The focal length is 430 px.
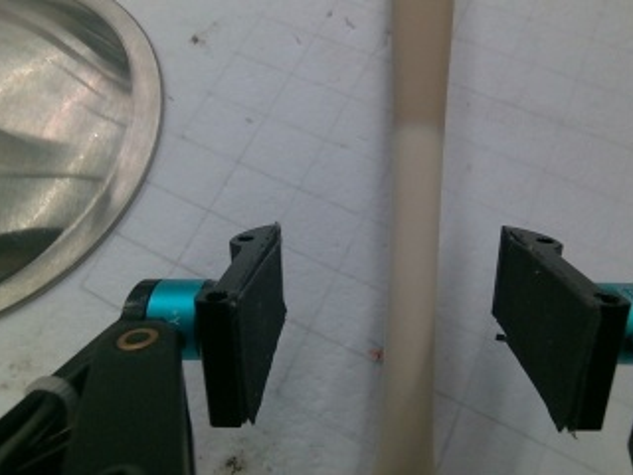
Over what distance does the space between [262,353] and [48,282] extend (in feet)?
0.298

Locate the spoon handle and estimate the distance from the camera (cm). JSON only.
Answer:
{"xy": [418, 246], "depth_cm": 12.4}

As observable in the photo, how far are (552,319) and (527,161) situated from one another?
0.260ft

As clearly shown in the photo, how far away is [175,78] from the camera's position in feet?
0.535

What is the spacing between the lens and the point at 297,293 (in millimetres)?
132

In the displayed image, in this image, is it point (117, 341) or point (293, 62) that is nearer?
point (117, 341)

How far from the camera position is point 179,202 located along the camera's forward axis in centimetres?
14.6

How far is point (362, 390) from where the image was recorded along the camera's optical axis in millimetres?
121

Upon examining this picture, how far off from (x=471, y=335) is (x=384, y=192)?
0.169ft

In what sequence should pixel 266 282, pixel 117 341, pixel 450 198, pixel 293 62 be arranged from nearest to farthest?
1. pixel 117 341
2. pixel 266 282
3. pixel 450 198
4. pixel 293 62

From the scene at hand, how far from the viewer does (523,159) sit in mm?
137

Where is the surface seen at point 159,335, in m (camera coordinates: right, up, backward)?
(-0.024, -0.015, -0.069)

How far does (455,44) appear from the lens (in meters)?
0.155

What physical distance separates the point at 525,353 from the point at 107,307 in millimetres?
119

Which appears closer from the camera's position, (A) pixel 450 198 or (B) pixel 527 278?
(B) pixel 527 278

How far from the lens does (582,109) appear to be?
0.141m

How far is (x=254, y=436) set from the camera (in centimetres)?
12.0

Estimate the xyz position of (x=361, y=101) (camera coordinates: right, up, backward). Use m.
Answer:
(0.016, 0.048, -0.151)
